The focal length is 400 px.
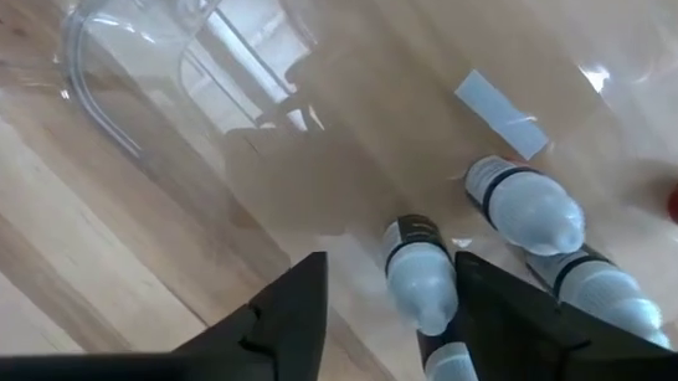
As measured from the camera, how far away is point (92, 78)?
0.130 metres

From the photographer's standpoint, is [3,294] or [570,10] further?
[3,294]

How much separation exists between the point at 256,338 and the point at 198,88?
3.60 inches

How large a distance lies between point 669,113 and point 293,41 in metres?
0.118

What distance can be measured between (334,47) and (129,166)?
7.8 cm

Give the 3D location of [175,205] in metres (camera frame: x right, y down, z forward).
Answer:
(-0.055, 0.005, 0.139)

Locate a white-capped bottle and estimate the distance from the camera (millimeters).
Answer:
(421, 282), 95 millimeters

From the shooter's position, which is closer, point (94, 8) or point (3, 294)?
point (94, 8)

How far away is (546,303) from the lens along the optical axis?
0.235 feet

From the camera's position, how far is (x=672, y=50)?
0.381ft

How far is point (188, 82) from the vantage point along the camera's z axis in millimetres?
128

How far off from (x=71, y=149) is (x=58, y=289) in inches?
2.10

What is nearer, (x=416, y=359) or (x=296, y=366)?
(x=296, y=366)

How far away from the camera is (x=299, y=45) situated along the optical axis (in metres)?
0.123

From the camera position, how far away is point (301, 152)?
131 mm

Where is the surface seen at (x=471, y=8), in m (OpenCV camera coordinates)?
(0.039, -0.054, 0.118)

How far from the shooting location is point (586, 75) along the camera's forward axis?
0.392 feet

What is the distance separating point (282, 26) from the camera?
0.402ft
